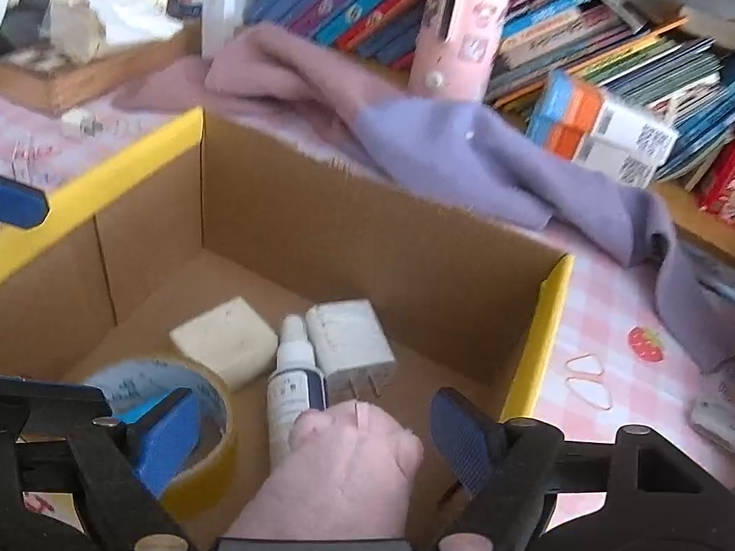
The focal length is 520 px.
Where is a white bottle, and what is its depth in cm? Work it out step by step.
Location: (297, 383)
Edges: (267, 391), (326, 391)
Size in the image = 326 - 267 = 59 px
Real size ~ 3.1 cm
Distance = focal length * real size / size in the image = 520 * 3.1 / 59 = 27.3 cm
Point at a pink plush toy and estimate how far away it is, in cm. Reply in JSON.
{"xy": [362, 440], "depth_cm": 18.1}
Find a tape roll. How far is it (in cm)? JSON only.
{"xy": [135, 380], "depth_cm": 25.4}
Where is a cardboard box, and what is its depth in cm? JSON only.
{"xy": [209, 211], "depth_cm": 35.5}
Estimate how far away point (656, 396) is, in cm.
32.2
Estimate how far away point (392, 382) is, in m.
0.31
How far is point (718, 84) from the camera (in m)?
0.39
